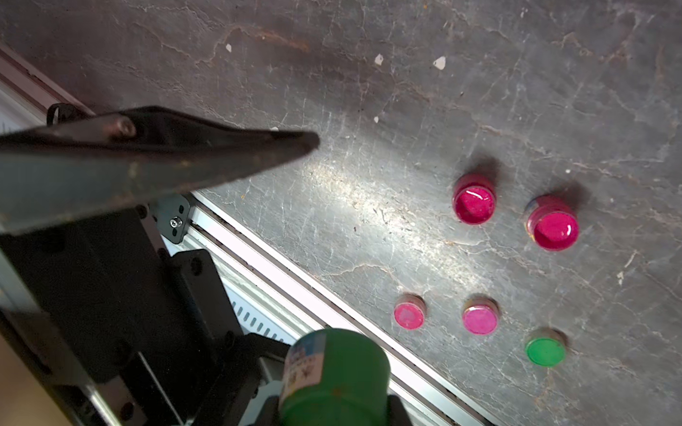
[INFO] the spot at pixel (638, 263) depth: 26.0 cm
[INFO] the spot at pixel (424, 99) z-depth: 27.1 cm
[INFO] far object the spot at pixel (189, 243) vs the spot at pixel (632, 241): the spot at pixel (189, 243)
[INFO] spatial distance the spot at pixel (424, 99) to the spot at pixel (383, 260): 14.6 cm
